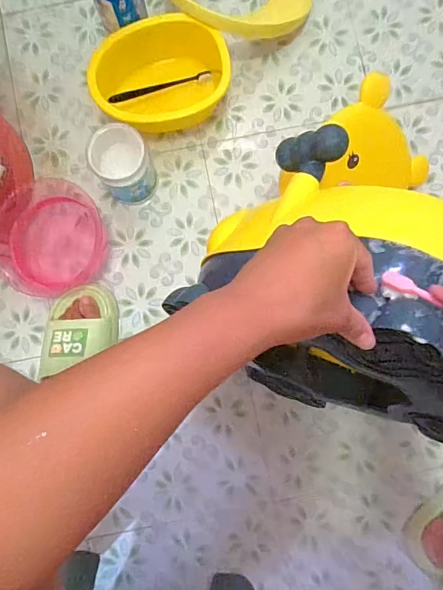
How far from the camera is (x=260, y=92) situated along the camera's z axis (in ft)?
2.431

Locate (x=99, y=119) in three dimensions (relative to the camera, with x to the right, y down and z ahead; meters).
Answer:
(-0.215, -0.309, 0.745)

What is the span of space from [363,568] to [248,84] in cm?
82.7

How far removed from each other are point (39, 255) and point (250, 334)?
22.18 inches

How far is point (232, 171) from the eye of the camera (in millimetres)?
726

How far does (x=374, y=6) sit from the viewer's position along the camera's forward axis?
75.7cm

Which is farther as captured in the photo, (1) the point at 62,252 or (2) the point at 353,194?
(1) the point at 62,252

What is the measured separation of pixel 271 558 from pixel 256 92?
778 millimetres

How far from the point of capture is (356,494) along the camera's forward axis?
0.688 m

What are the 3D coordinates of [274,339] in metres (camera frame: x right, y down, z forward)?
(0.030, 0.026, 0.244)

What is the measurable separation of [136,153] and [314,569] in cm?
70.1

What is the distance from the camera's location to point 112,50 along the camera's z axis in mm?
645

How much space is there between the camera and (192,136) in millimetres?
730

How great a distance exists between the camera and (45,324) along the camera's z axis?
2.327ft

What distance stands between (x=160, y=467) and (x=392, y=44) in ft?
2.734

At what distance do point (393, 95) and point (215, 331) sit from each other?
0.695m

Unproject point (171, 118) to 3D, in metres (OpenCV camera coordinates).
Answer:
(-0.084, -0.298, 0.717)

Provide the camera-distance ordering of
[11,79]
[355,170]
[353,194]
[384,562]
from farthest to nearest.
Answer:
[11,79] → [384,562] → [355,170] → [353,194]

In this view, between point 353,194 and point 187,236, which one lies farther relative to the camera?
point 187,236

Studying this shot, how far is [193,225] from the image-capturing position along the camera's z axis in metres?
0.718

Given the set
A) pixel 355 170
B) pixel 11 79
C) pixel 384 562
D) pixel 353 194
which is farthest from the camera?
pixel 11 79

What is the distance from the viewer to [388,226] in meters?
0.434
